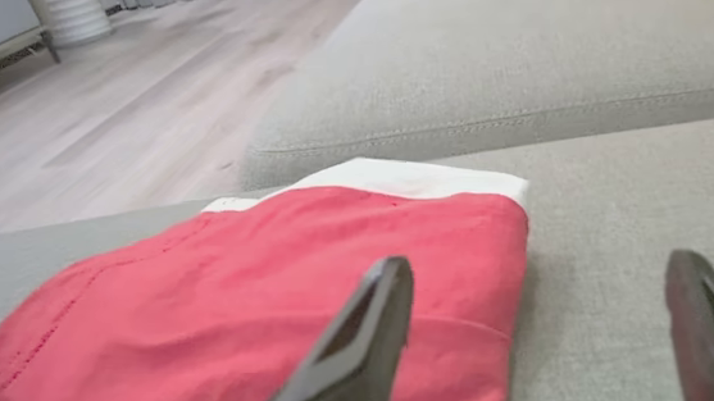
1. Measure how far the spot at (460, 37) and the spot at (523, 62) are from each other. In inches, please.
3.7 inches
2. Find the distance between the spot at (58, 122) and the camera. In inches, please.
85.4 inches
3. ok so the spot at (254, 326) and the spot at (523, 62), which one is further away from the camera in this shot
the spot at (523, 62)
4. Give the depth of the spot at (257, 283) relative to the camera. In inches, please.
9.5 inches
